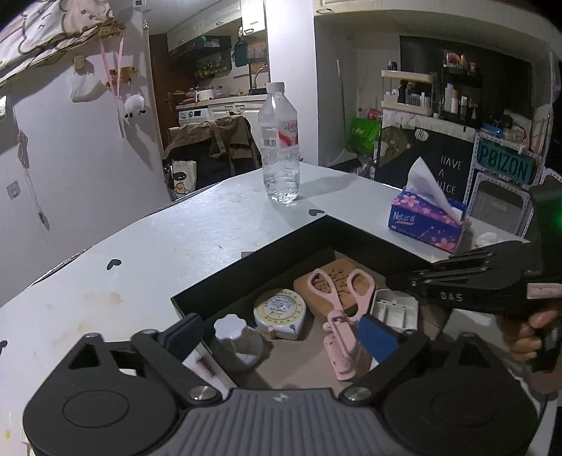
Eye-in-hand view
Depth estimate for the white plastic holder at (394, 310), please. Report lengths in m.
Approximately 0.236 m.
How far is the black box at (246, 273) from where the picture was taken (m)?
Approximately 0.247 m.
Could you estimate how far the ribbed cap at (234, 338) is from the camera (m)?
Approximately 0.203 m.
How far is the black box at (246, 273) to the ribbed cap at (234, 338) (m)?
Approximately 0.067 m.
Work out how far the round yellow tape measure at (279, 311) is from the camera's viewpoint. Report lengths in m.
Approximately 0.247 m.
How far is pixel (405, 290) from where the picture was taken (m)?
Approximately 0.242 m.
